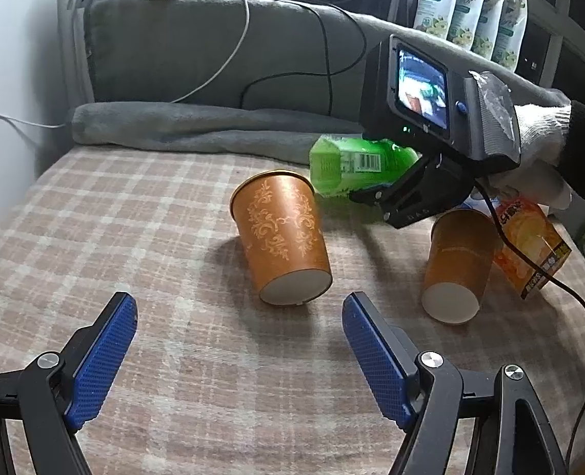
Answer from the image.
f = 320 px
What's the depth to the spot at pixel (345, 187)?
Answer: about 303mm
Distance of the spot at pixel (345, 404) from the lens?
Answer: about 181mm
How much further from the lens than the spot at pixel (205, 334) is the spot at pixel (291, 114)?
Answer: about 187mm
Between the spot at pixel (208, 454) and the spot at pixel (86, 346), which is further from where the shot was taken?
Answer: the spot at pixel (208, 454)
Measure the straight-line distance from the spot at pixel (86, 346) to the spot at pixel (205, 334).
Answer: about 129mm
